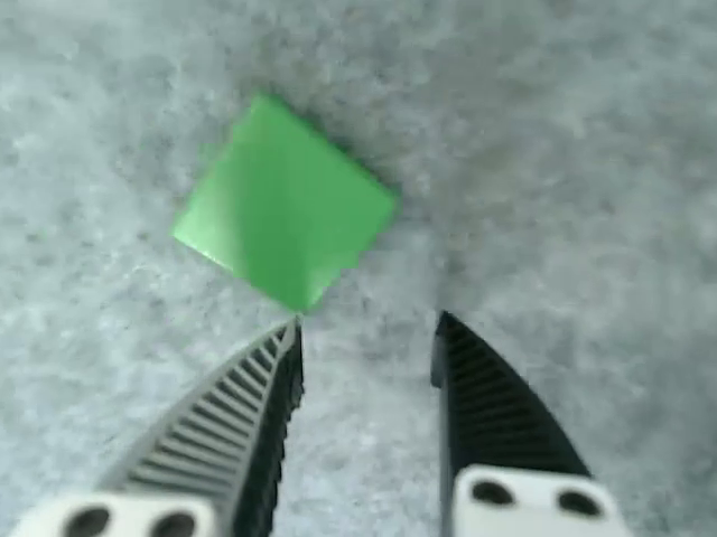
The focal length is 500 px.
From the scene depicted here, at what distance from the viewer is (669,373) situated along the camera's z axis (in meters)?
0.142

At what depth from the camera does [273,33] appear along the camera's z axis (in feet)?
0.332

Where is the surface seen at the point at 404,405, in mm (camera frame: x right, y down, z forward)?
(14, 39, 145)

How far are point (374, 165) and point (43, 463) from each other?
133 mm

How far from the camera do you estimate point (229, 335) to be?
0.132m

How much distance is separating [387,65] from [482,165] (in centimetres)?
3.0

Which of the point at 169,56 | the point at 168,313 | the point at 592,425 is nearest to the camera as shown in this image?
the point at 169,56

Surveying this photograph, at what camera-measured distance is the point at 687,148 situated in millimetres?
114

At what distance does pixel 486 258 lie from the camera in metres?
0.125

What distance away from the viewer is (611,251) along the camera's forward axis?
0.125 metres

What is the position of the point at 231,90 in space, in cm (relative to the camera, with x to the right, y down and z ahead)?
(-2.6, -3.8, 10.6)

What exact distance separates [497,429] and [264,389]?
0.145ft

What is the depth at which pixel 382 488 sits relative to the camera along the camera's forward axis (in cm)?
15.9

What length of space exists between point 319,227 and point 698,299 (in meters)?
0.100

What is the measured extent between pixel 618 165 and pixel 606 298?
35mm

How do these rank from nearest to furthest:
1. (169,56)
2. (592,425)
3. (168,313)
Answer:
(169,56) < (168,313) < (592,425)

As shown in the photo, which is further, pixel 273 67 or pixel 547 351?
pixel 547 351

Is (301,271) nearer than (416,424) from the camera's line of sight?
Yes

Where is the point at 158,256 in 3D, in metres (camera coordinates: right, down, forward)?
(-0.048, -0.003, 0.122)

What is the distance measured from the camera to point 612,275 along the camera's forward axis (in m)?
0.128

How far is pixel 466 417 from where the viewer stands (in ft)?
0.301

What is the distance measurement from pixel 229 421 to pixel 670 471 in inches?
5.63

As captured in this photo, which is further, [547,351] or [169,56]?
[547,351]
